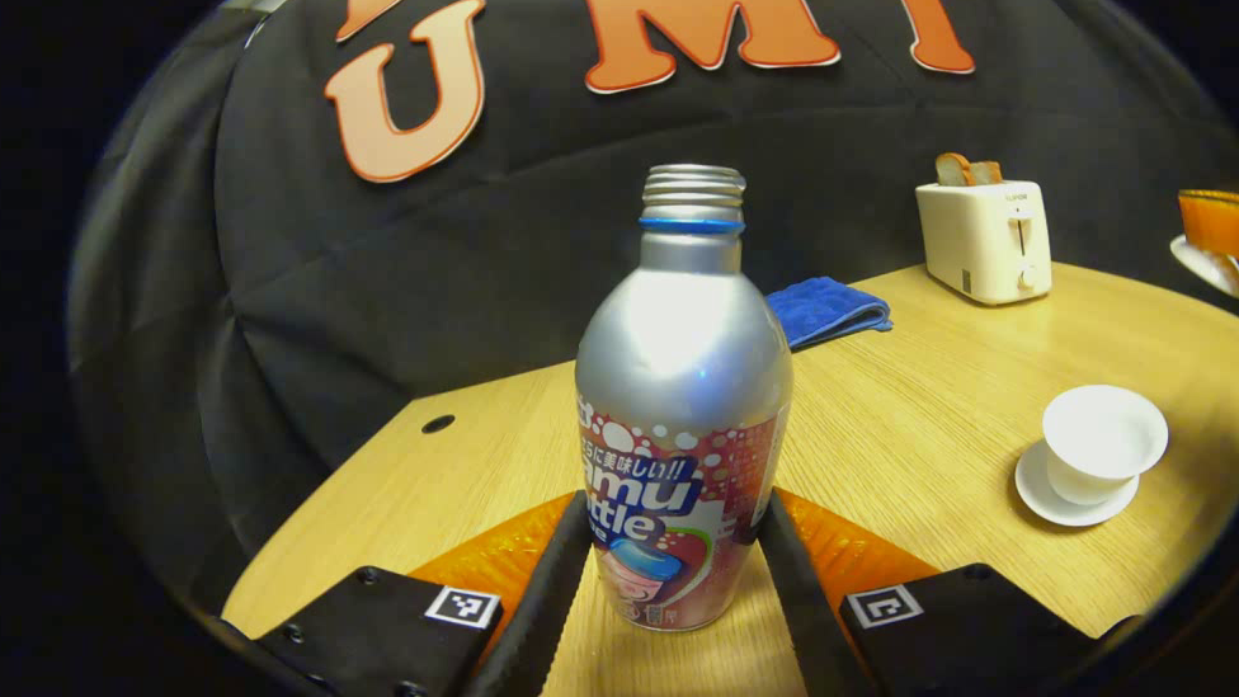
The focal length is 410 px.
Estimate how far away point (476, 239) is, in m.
0.487
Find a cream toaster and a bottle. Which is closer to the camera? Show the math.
Cream toaster: at (984, 227), depth ≈ 34.6 cm
Bottle: at (686, 351), depth ≈ 8.6 cm
Comparison: 8.6 < 34.6
Closer: bottle
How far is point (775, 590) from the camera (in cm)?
14.4
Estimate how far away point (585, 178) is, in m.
0.472
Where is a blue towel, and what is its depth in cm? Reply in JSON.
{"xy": [820, 310], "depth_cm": 45.9}
